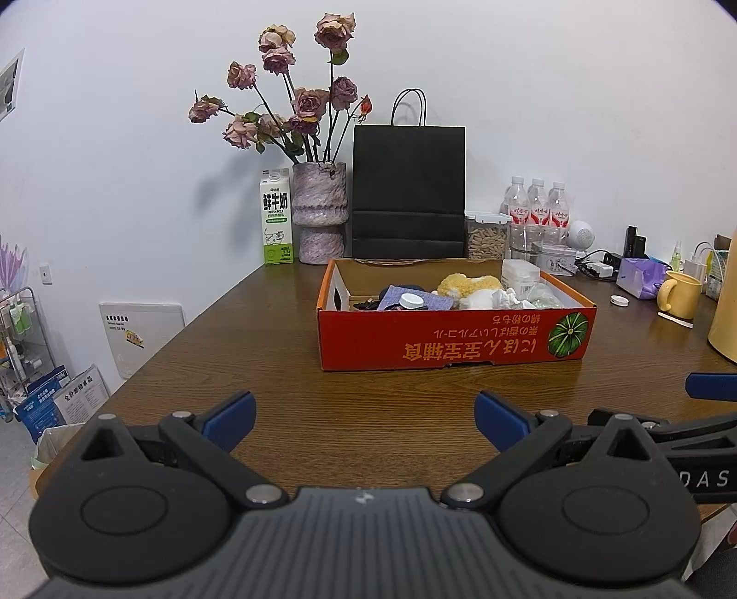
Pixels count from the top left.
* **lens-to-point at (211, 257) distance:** 95.9 centimeters
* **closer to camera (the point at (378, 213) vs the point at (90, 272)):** the point at (378, 213)
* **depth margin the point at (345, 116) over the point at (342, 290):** 24.9 centimeters
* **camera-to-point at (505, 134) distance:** 77.0 centimeters
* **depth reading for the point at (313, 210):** 76.7 centimeters
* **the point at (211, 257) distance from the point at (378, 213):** 53.5 centimeters
